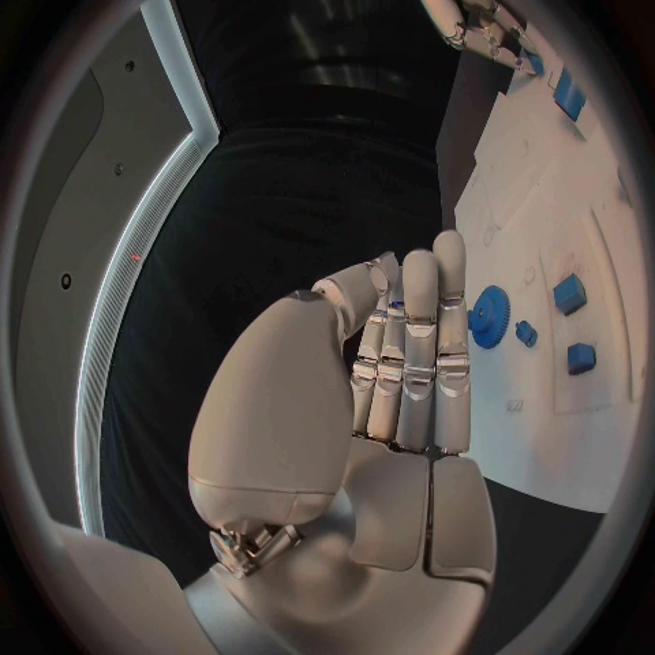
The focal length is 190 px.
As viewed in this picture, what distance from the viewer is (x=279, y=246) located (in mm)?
785

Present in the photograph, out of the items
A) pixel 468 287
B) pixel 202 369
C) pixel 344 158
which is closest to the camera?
pixel 468 287

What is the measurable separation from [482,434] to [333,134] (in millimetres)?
1431

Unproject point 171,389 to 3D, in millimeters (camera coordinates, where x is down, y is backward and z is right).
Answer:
(236, -663, -753)

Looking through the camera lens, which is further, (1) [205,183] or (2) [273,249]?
(1) [205,183]

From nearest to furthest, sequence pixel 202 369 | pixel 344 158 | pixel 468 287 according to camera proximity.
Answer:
pixel 468 287 → pixel 202 369 → pixel 344 158

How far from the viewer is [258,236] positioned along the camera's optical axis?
813mm

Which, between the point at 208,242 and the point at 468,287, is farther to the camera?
the point at 208,242

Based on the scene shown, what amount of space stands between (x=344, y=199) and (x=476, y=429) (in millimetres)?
895

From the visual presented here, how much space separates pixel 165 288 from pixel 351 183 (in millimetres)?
1144

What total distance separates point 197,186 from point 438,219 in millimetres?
1657

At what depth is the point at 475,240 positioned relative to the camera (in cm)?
22.0

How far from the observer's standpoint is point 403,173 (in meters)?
0.850

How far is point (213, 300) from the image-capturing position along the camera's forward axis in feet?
2.462

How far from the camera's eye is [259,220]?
33.13 inches

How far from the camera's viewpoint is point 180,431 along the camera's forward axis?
61.8cm

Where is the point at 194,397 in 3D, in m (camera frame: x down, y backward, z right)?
(0.244, -0.651, -0.588)

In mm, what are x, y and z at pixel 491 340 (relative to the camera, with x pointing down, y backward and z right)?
(11, -158, 179)

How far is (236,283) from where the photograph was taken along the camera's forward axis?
75.9 cm

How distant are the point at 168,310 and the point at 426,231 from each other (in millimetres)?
1349

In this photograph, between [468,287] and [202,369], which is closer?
[468,287]

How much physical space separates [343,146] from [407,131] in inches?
18.59

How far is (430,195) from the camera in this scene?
0.802 m
